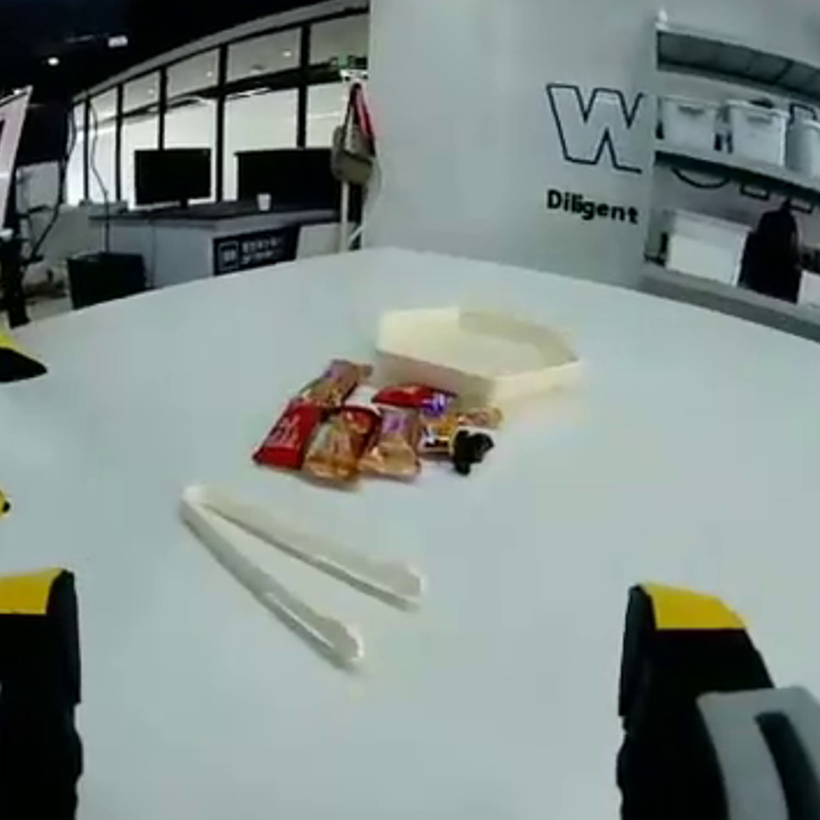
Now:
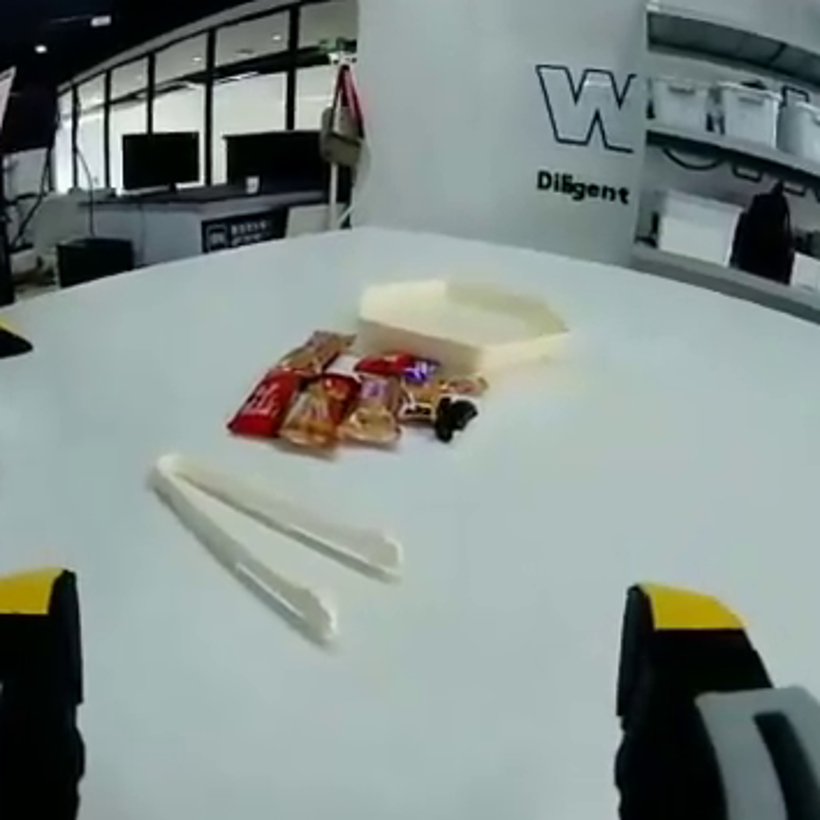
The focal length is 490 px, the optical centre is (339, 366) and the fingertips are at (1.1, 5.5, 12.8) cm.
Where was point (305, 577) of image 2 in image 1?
[333, 608]
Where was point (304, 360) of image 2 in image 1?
[324, 391]
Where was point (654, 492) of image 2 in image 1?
[661, 520]
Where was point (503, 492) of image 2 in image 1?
[519, 523]
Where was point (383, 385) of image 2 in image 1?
[403, 418]
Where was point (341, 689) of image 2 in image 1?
[363, 713]
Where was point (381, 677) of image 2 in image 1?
[404, 701]
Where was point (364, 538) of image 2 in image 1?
[389, 570]
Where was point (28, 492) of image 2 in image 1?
[54, 519]
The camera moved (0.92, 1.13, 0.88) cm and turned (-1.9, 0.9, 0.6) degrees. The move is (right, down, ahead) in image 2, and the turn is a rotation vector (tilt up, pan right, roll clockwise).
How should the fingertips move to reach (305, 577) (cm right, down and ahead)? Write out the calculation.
Same point in image 1: (333, 608)
Lens distortion: large, but it mostly cancels out here
Without the rotation = (333, 608) rotated by (1.9, -0.9, -0.6) degrees = (328, 588)
Parallax in x = 328 - 305 = 23 px
Pixels from centre = 328 - 339 = -11 px
Depth = (focal length * move right - pixels from centre * move ahead) / parallax = (490 * 0.92 - (-11) * 0.88) / 23 = (450.8 - (-9.68)) / 23 = 460.48 / 23 = 20.0 cm
Right of the camera ≈ -1.5 cm
Down from the camera ≈ 9.3 cm
From the fingertips = (right, down, depth) - fingertips = (-1.5, 9.3, 20.0) - (1.1, 5.5, 12.8) = (-2.6, 3.8, 7.2) cm
Would the fingertips close on that exact spot? no
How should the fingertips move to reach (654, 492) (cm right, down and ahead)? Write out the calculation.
Same point in image 1: (661, 520)
Lens distortion: too large to triangulate
Estimated depth ≈ 24.1 cm
Right of the camera ≈ 18.8 cm
Down from the camera ≈ 7.5 cm
From the fingertips = (right, down, depth) - fingertips = (18.8, 7.5, 24.1) - (1.1, 5.5, 12.8) = (17.7, 2.0, 11.3) cm
Would the fingertips close on that exact spot? no
